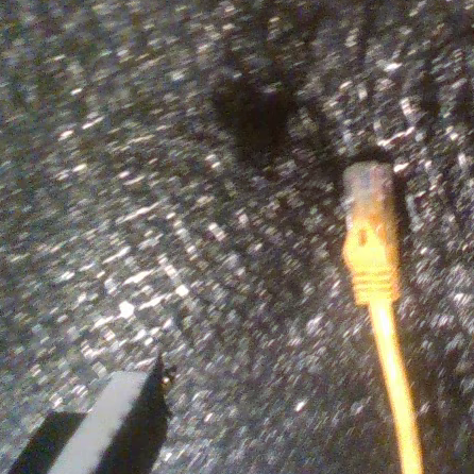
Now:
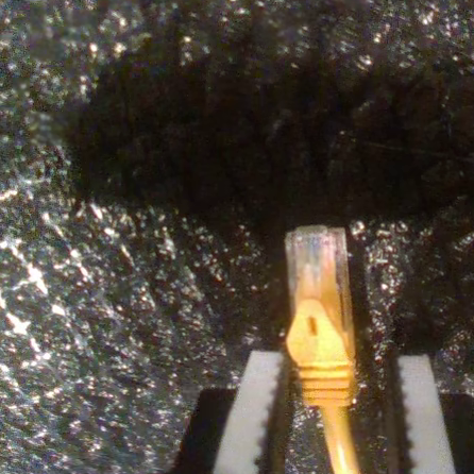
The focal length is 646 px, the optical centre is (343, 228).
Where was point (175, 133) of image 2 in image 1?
[263, 89]
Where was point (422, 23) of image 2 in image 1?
[448, 0]
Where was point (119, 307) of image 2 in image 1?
[221, 225]
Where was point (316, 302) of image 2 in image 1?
[365, 220]
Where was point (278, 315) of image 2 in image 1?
[340, 235]
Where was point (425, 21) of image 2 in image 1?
out of view
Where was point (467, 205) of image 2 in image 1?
out of view
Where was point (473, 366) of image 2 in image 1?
out of view
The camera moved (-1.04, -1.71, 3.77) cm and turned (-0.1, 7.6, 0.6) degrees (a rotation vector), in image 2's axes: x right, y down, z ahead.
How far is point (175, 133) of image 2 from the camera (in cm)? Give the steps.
In image 1: (263, 89)
Lens distortion: small
Corrected for the turn = (263, 89) rotated by (0.1, -7.6, -0.6) degrees = (172, 86)
Shift in y = 86 - 133 = -47 px
Pixels from centre = 86 - 228 = -142 px
Depth = (focal length * move down - pixels from centre * move ahead) / shift = (646 * (-1.71) - (-142) * 3.77) / (-47) = (-1104.66 - (-535.34)) / (-47) = -569.32 / (-47) = 12.1 cm
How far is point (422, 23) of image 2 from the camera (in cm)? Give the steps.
In image 1: (448, 0)
Lens distortion: small
Corrected for the turn = (448, 0) rotated by (0.1, -7.6, -0.6) degrees = (359, 1)
Shift in x = 359 - 422 = -63 px
Pixels from centre = 359 - 343 = 16 px
Depth = (focal length * move right - pixels from centre * move ahead) / shift = (646 * (-1.04) - 16 * 3.77) / (-63) = (-671.84 - 60.32) / (-63) = -732.16 / (-63) = 11.6 cm
